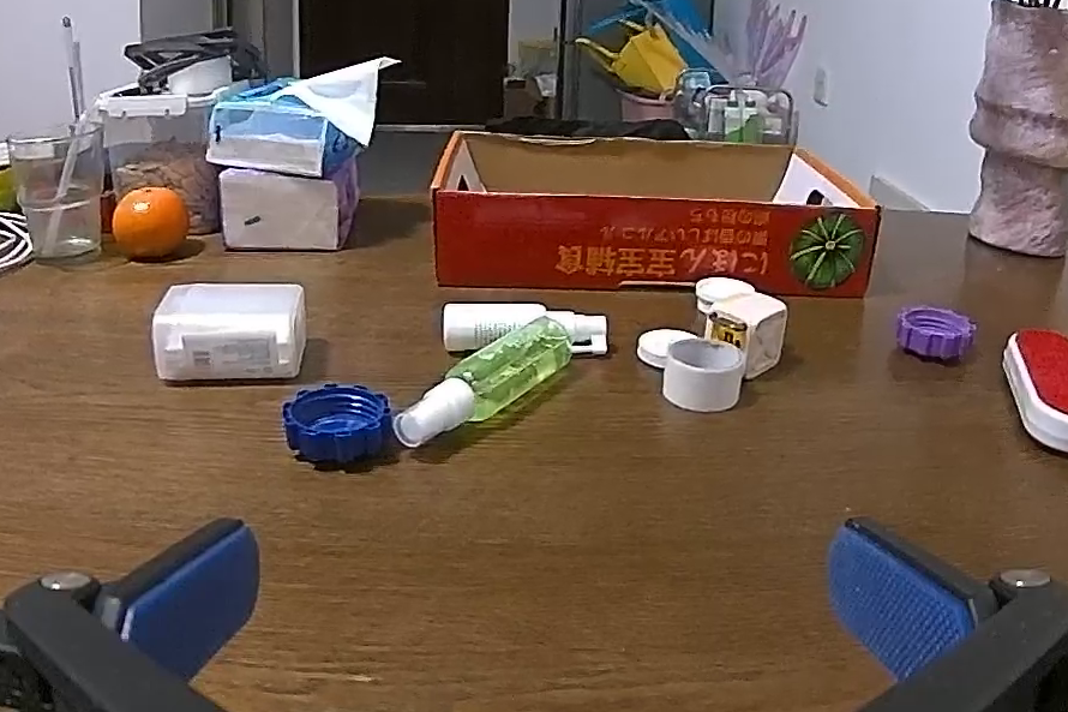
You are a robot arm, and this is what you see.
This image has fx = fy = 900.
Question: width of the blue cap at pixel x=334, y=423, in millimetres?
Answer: 52 mm wide.

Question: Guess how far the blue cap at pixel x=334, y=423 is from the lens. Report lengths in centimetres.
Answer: About 42.6 cm from the camera.

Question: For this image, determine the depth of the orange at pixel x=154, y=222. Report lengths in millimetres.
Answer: I'd estimate 674 mm.

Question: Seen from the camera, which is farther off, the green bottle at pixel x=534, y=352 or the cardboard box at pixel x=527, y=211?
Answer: The cardboard box sits farther back.

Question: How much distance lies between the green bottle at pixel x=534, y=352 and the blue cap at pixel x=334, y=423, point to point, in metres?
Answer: Around 0.124 m.

